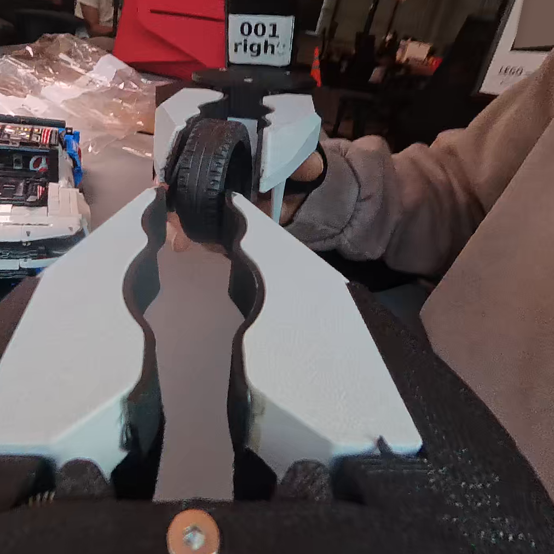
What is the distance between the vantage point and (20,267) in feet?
0.873

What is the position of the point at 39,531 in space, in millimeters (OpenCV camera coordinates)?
(-28, 29, 49)

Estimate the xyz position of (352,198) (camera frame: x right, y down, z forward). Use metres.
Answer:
(0.054, -0.065, 0.359)

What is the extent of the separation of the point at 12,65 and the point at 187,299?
1.592 ft

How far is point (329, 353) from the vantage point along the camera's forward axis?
0.083 m

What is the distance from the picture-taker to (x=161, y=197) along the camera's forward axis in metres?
0.123

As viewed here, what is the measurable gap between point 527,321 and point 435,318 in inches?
2.84

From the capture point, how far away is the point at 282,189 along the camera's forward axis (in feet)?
0.636

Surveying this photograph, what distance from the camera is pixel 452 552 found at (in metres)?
0.060

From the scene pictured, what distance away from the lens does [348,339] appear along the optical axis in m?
0.087

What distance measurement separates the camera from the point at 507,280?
0.962 feet

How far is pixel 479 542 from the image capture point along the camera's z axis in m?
0.062

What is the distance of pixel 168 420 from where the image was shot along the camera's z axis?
0.777 feet

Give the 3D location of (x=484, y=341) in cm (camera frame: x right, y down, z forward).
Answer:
(11.7, 3.5, 29.4)
